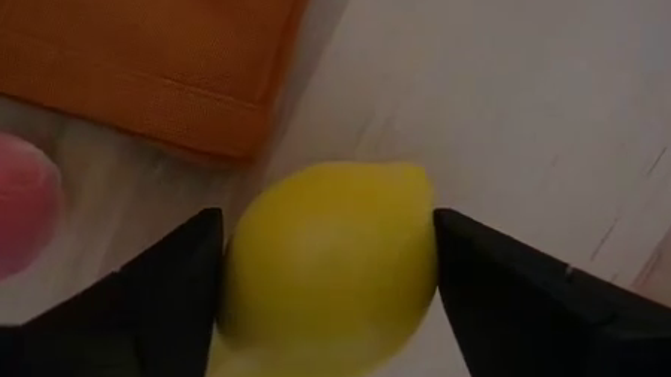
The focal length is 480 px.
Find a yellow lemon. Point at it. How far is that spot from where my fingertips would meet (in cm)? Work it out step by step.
Where the fingertips would meet: pixel (329, 238), depth ≈ 11.0 cm
Yellow lemon: pixel (333, 258), depth ≈ 8.2 cm
Forward = object depth - fingertip depth = 8.2 - 11.0 = -2.8 cm
Right of the fingertips ≈ -0.2 cm
Down from the fingertips ≈ -0.1 cm
Straight-line distance = √(forward² + right² + down²) = √((-2.8)² + (-0.2)² + (-0.1)²) = 2.8 cm
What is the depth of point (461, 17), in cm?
12.0
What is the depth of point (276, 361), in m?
0.086
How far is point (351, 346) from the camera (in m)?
0.086
